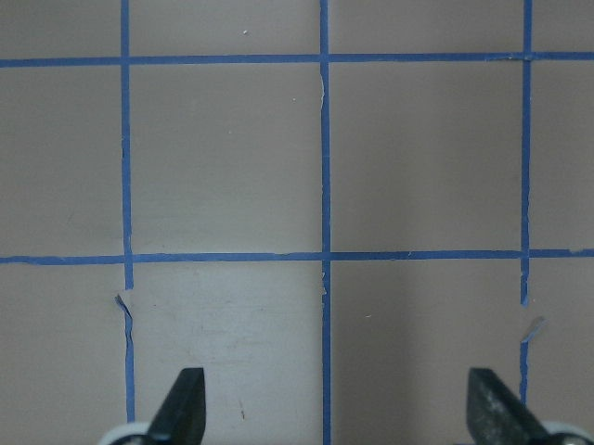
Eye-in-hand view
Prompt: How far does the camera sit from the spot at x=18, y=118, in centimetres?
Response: 51.9cm.

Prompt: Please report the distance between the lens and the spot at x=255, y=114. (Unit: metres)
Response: 0.518m.

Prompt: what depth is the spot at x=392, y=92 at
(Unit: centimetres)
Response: 51.7cm.

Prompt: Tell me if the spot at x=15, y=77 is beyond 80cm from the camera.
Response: No.

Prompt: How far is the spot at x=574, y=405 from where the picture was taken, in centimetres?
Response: 52.8cm.

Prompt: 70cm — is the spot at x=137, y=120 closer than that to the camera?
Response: Yes.

